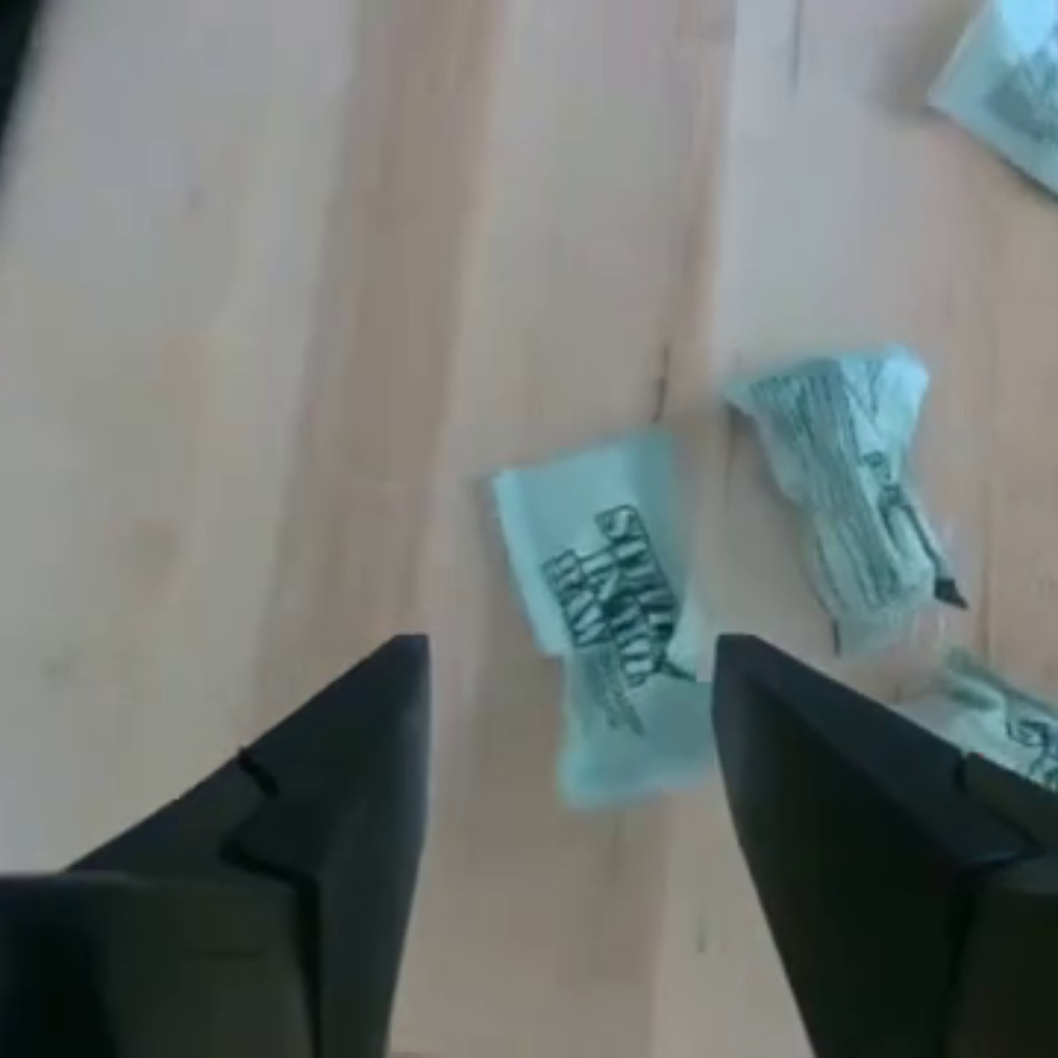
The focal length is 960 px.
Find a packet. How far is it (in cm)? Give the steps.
Pixel: (583, 504)
Edge pixels: (579, 454), (654, 793)
Apparent size = √((654 - 579)² + (793 - 454)²) = 347 px
True size ≈ 5.6 cm
Depth = focal length × true size / apparent size = 960 × 5.6 / 347 = 15.5 cm
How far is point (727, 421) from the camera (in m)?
0.159
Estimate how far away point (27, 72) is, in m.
0.194
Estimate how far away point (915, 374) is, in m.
0.150
